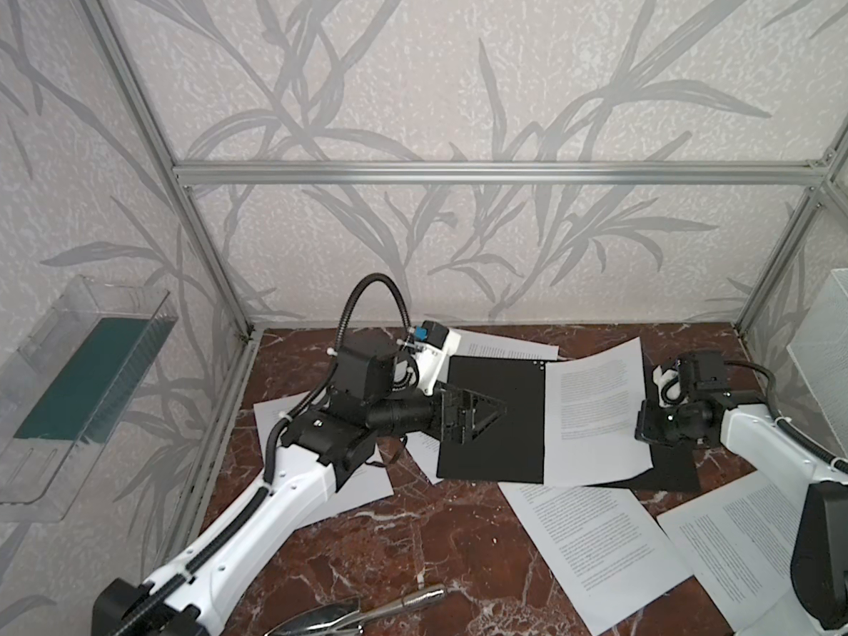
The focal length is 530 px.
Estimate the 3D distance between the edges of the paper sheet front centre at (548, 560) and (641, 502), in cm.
20.8
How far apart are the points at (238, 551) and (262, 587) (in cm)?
47.5
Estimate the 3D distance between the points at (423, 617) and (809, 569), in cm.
55.7
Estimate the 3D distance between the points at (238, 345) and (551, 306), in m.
0.75
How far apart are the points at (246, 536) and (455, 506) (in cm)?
52.8
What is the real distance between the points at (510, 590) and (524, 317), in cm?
63.6
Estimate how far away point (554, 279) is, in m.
1.19
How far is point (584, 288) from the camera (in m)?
1.21
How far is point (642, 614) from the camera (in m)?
0.83
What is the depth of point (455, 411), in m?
0.66
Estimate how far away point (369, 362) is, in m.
0.57
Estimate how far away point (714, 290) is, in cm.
121.4
